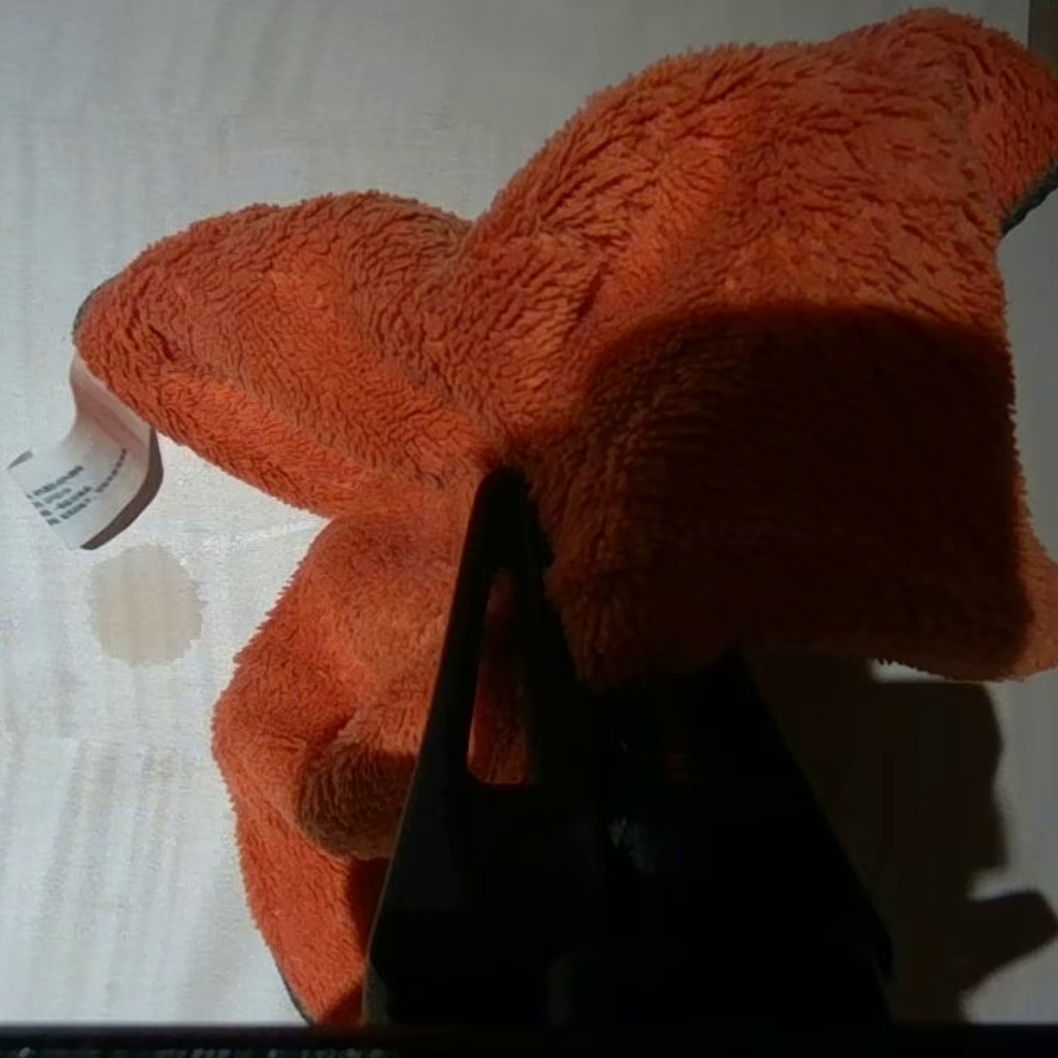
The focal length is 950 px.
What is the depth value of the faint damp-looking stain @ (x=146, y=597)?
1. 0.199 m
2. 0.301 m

1.

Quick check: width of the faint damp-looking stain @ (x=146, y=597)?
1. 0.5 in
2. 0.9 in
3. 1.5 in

2.

